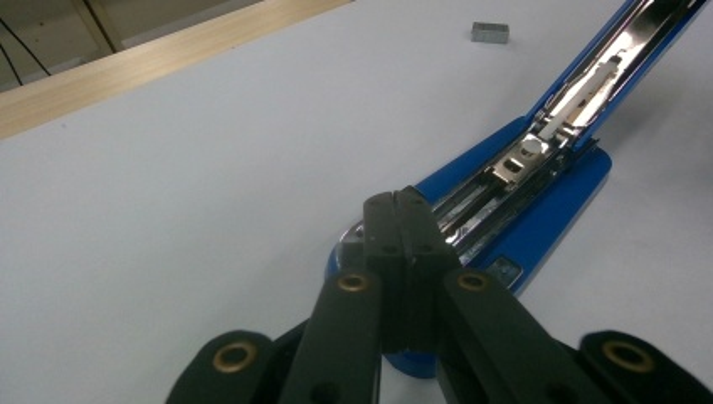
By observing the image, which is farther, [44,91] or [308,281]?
[44,91]

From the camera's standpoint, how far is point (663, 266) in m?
0.140

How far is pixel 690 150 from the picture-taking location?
180mm

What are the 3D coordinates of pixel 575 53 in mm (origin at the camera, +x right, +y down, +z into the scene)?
(144, -98, 238)

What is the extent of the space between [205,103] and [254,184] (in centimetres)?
7.5

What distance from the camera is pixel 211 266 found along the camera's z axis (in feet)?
0.474

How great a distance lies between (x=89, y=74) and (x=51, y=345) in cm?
23.0

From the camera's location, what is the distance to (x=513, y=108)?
0.203 metres

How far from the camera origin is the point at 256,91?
21.8 centimetres

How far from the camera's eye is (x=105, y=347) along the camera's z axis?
125 millimetres

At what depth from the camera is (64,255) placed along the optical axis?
0.149 metres

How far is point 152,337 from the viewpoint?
0.418 feet

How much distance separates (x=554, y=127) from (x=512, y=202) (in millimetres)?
41

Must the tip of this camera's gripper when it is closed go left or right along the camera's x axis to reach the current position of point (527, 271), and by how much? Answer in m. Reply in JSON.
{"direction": "right", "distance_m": 0.051}

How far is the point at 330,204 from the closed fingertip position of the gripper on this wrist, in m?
0.054

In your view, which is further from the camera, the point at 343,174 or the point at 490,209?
the point at 343,174

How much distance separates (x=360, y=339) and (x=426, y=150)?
0.454ft

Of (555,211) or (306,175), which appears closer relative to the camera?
(555,211)

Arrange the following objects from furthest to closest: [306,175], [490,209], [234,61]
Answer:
[234,61]
[306,175]
[490,209]

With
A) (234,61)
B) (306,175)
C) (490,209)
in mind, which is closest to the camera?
(490,209)

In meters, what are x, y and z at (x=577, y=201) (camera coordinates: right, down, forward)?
(0.091, 0.000, 0.149)

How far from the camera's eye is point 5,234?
0.156 m

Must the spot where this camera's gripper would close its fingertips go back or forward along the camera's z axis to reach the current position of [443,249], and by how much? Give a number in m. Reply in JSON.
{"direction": "back", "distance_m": 0.034}

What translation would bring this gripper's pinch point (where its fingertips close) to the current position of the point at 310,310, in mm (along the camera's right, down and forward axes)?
(-26, 32, 19)

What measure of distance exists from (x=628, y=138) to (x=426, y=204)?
0.152 metres

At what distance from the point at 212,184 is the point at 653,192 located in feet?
0.663

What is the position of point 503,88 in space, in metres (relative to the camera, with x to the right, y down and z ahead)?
(0.087, -0.067, 0.215)
